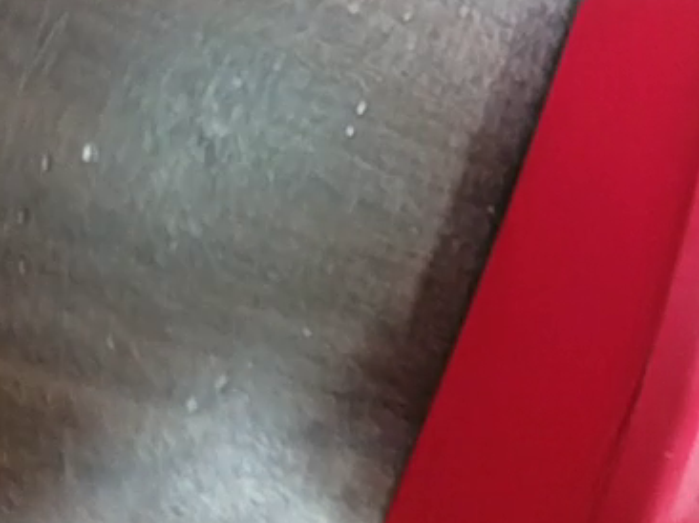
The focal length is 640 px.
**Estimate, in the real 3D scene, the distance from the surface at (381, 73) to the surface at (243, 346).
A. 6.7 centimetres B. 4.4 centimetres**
A.

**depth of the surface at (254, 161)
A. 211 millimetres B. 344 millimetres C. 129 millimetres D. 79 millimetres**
C.

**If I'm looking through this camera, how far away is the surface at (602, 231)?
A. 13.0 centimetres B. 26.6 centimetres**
A.

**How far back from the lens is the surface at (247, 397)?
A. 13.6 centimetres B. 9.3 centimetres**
A.

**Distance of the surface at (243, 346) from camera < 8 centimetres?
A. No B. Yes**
A.

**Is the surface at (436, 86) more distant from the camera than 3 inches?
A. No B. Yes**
B.

